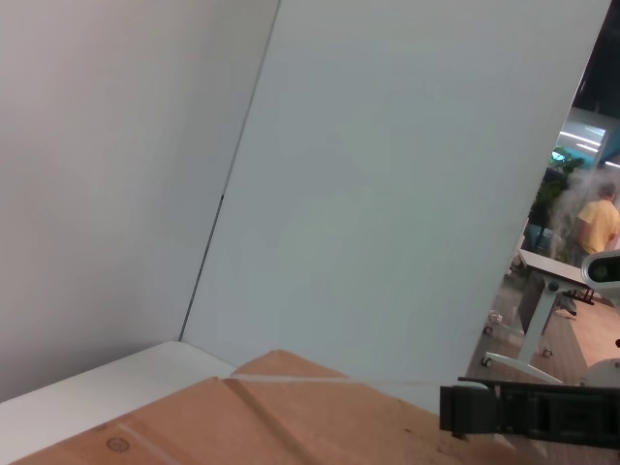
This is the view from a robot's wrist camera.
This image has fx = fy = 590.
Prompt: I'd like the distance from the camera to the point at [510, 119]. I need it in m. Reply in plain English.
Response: 0.710 m, roughly.

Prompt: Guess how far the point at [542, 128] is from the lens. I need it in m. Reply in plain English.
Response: I'd estimate 0.695 m.

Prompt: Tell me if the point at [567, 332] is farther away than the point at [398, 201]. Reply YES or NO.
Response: YES

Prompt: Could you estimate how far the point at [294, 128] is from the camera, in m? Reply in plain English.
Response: Estimated at 0.830 m.

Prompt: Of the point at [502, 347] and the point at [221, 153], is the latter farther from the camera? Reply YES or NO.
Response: NO

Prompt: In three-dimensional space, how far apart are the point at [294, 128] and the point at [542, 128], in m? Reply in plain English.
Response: It comes to 0.323 m.

